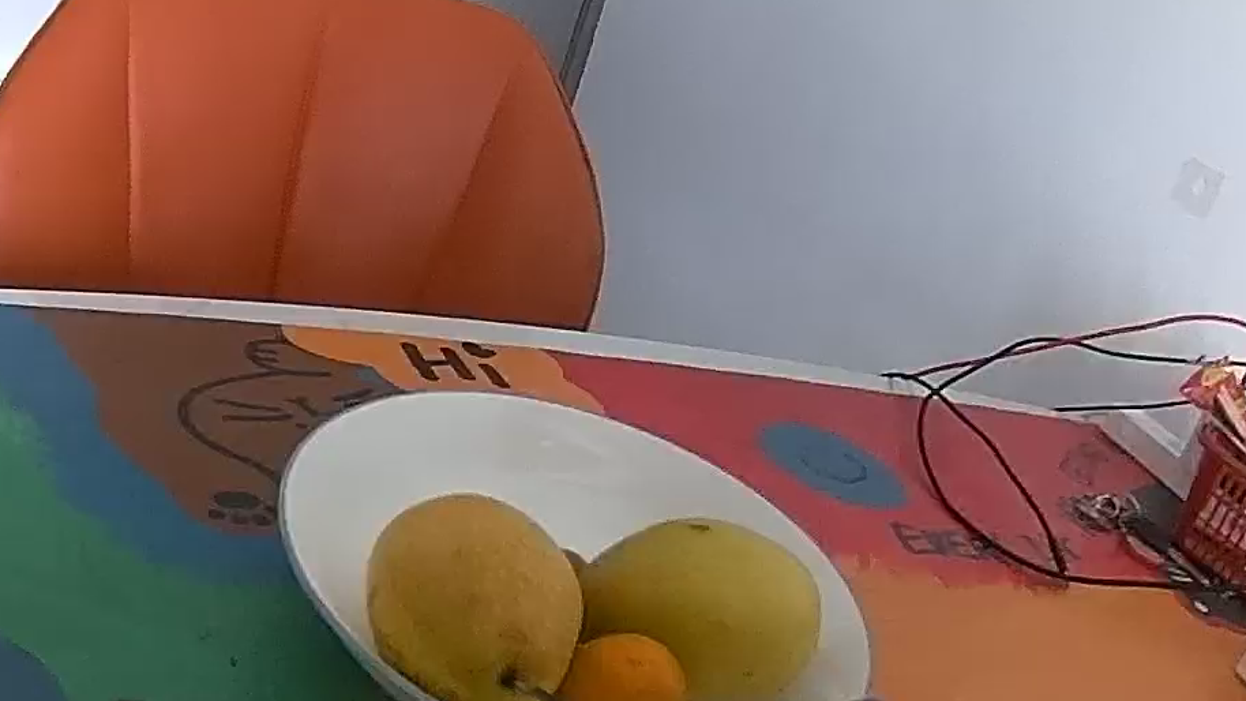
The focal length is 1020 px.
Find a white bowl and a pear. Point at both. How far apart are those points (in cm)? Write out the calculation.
White bowl: pixel (593, 479), depth ≈ 40.8 cm
Pear: pixel (472, 591), depth ≈ 26.1 cm
Difference in the image plane ≈ 5.2 cm
Depth difference = 40.8 - 26.1 = 14.7 cm
Total distance = sqrt(difference in the image plane^2 + depth difference^2) = sqrt(5.2^2 + 14.7^2) = 15.6 cm
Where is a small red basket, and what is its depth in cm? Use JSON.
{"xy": [1245, 528], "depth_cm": 59.8}
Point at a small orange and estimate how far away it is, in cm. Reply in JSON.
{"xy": [623, 677], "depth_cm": 27.6}
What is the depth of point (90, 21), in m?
0.624
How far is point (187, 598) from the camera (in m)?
0.315
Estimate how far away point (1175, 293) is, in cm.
86.1
